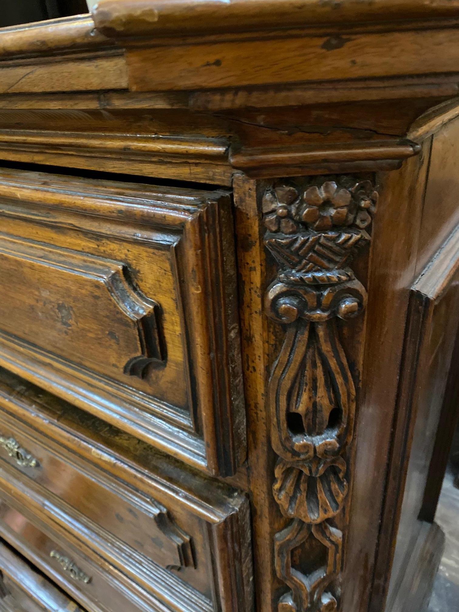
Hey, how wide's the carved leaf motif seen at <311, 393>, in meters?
0.07 m

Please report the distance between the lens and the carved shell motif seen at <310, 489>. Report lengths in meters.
0.52 m

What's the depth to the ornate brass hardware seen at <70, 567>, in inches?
33 in

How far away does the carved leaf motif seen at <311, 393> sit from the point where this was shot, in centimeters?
46 cm

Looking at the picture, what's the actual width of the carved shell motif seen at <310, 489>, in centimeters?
6 cm

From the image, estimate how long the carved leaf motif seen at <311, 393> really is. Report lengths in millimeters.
103 mm

